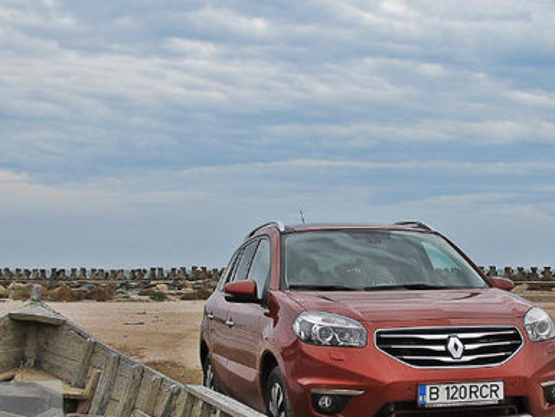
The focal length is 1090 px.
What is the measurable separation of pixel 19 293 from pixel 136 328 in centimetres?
2184

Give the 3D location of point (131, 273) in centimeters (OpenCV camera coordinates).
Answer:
(-787, 360, 6063)

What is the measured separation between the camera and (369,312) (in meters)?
7.50

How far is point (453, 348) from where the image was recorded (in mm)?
7330

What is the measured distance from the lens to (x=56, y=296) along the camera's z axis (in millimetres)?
43609

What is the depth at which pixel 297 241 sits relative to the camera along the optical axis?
9.07m

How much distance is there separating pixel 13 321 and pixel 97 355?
210cm

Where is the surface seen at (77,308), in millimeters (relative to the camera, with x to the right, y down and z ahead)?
(-6405, 3247, 35898)

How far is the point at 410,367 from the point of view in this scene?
23.7 feet

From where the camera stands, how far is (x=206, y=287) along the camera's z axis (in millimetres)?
47570

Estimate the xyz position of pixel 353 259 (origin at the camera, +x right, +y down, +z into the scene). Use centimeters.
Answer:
(62, 41, 882)

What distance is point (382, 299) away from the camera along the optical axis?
7899mm

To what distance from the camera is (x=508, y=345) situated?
7484mm

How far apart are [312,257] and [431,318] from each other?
5.36 feet

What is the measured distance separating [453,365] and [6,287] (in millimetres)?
46931

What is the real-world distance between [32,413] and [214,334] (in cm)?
175

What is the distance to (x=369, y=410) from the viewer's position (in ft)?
23.5

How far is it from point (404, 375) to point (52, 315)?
214 inches
